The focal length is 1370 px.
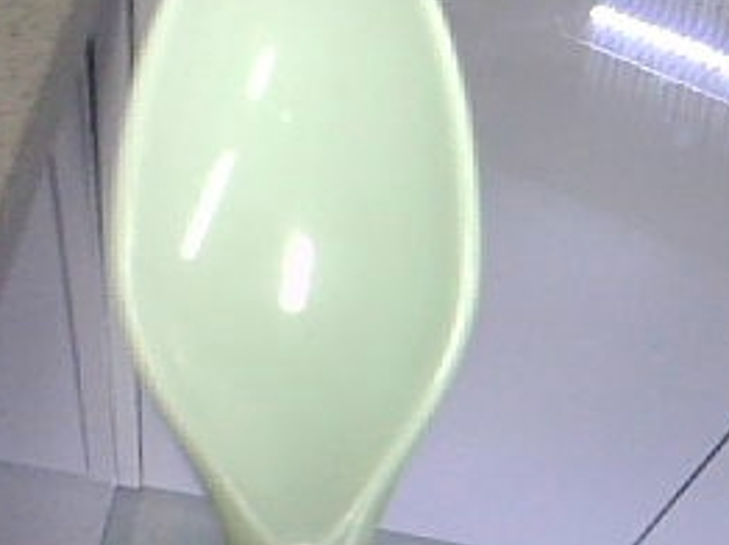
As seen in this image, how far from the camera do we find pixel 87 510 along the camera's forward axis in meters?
1.094

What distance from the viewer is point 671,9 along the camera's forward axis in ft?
1.960

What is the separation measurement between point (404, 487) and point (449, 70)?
0.953 m

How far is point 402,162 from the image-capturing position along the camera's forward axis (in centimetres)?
12.3

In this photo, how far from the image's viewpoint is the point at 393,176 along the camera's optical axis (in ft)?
0.405

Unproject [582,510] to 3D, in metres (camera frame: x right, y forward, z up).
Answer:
(0.166, 1.053, -0.182)

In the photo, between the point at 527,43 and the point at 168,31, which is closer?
the point at 168,31

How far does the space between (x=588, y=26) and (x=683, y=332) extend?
0.265m

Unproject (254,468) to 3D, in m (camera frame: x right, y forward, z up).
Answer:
(-0.010, 0.117, -0.017)

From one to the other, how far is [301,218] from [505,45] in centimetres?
52.0

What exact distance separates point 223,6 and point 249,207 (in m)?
0.018

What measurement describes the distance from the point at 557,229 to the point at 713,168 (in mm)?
93

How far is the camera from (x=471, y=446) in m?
0.985

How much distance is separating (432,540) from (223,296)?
106.8 cm

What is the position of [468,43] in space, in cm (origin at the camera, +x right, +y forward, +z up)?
(4.7, 62.9, 10.5)

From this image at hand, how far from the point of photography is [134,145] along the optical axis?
4.84 inches

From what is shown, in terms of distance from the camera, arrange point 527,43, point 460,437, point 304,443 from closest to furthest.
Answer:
1. point 304,443
2. point 527,43
3. point 460,437

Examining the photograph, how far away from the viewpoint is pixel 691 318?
0.803 meters

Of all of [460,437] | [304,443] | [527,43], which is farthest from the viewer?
[460,437]

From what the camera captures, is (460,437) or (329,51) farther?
(460,437)

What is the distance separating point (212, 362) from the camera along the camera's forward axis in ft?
0.397

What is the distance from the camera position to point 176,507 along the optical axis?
48.74 inches
